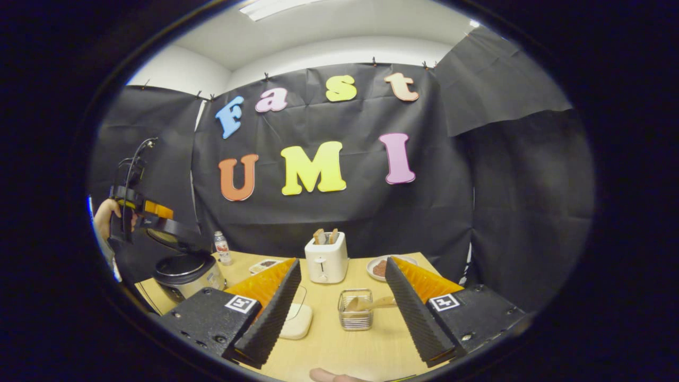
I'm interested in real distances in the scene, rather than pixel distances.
* **point column 194, row 217 ↔ point column 363, row 205 distance:** 1024 mm.
* **lens-to-point column 363, row 205 distance:** 860 mm.
* **point column 287, row 152 camera depth:** 913 mm.
